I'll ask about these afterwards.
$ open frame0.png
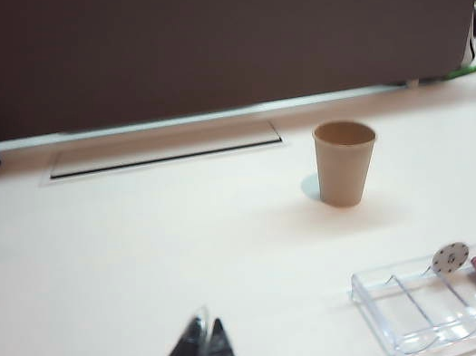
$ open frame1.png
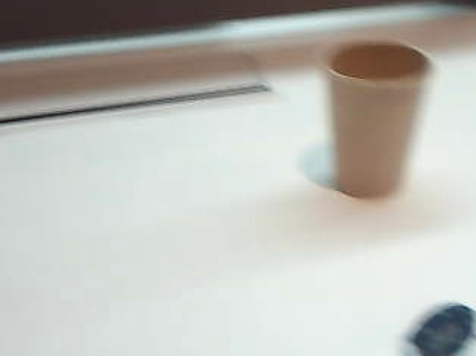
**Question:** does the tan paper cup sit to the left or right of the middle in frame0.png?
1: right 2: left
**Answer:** 1: right

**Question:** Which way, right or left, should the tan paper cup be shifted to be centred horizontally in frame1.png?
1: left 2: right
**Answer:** 1: left

